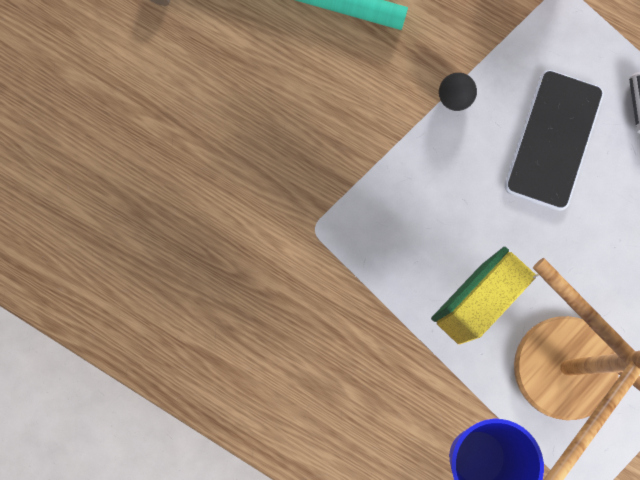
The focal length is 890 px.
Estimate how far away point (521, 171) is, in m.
0.928
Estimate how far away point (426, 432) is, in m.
0.893
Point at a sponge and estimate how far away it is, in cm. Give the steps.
Position in the image: (484, 297)
Edges: (466, 280), (501, 314)
Span in pixels = √((501 − 466)² + (314 − 280)²) = 49 px
Real span ≈ 4.0 cm
Depth = focal length × real span / span in pixels = 890 × 4.0 / 49 = 72.7 cm
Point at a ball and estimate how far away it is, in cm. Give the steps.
Position in the image: (457, 91)
Edges: (458, 72), (458, 110)
Span in pixels = 110 − 72 = 38 px
Real span ≈ 3.9 cm
Depth = focal length × real span / span in pixels = 890 × 3.9 / 38 = 91.3 cm
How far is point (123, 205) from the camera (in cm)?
93.2
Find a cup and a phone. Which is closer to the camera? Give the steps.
Cup: at (496, 453), depth ≈ 72.4 cm
Phone: at (554, 140), depth ≈ 93.4 cm
Depths: 72.4 < 93.4
Closer to the camera: cup
